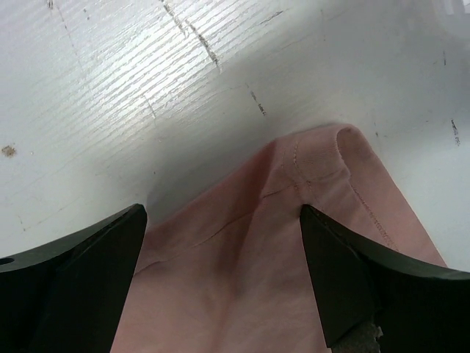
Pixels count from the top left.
Prompt: distance left right from fingers to the pink t-shirt at (242,294)? No need to be exact.
Response: 1 centimetre to the right

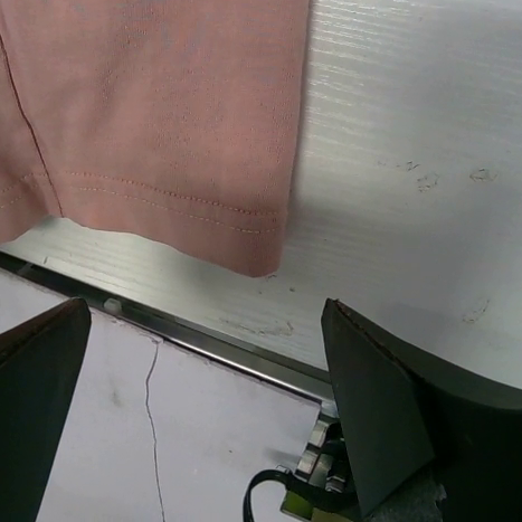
Prompt: distance left right from fingers to the pink t-shirt at (145,97)? No need to be exact.
Response: 2 centimetres to the left

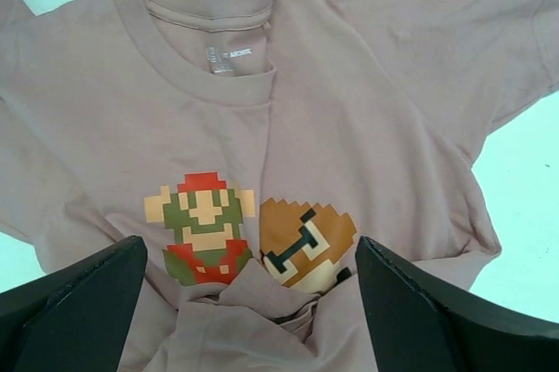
Prompt: distance left right from fingers to the pink t-shirt at (368,107)? No need to be exact.
Response: 9 centimetres to the right

